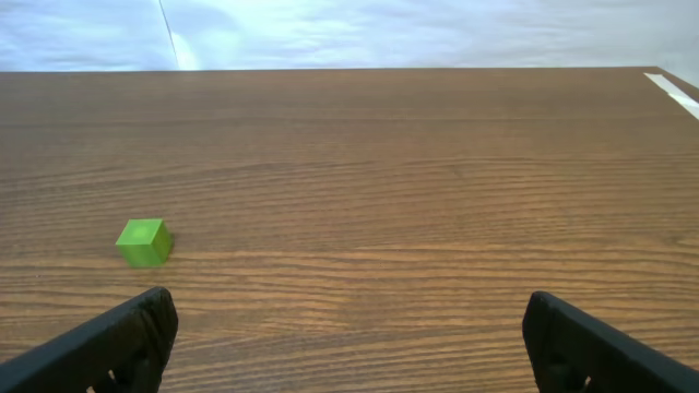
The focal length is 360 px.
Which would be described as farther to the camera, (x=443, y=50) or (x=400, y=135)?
(x=443, y=50)

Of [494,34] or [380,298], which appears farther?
[494,34]

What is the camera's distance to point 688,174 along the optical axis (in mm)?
373

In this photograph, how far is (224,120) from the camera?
1.484 feet

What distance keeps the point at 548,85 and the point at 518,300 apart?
418 millimetres

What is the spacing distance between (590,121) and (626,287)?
273 mm

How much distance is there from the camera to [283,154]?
1.298 feet

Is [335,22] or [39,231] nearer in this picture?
[39,231]

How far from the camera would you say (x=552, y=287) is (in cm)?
26.5

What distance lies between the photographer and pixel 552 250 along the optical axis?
0.292m

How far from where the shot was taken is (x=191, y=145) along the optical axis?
0.408 m

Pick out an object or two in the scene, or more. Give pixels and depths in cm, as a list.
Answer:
- pale backdrop (437, 32): 55.6 cm

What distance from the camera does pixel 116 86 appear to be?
20.69 inches

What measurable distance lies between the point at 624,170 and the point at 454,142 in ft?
0.581

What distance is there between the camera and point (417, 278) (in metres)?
0.270

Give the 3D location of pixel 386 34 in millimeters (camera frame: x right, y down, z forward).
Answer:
(60, -259, 555)

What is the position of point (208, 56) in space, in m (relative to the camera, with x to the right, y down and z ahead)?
(-0.222, -0.229, 0.565)

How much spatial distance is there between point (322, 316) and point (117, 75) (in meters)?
0.538
